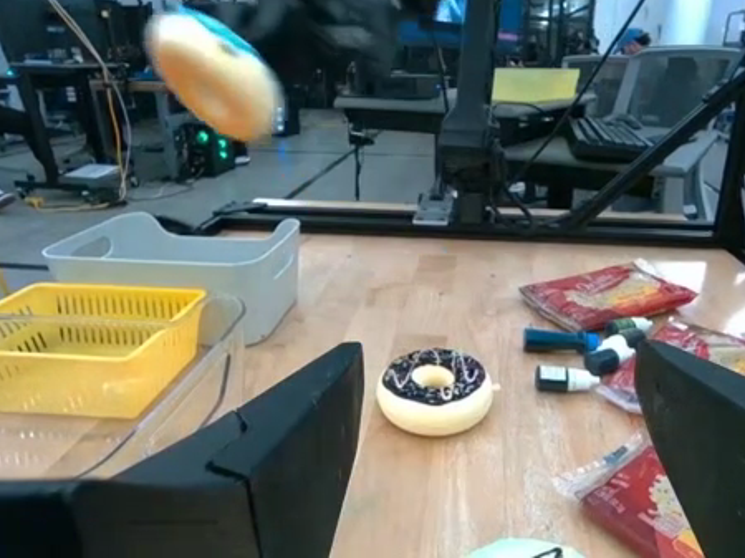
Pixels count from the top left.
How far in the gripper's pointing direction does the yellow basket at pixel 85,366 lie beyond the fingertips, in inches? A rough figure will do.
8 inches
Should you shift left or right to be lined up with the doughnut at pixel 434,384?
left
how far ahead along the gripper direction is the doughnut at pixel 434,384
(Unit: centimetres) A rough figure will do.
24 centimetres
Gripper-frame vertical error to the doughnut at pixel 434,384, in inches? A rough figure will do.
down by 6 inches
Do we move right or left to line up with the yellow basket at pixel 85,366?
left
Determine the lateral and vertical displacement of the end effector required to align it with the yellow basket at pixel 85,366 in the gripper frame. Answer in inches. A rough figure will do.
left by 10 inches, then down by 5 inches
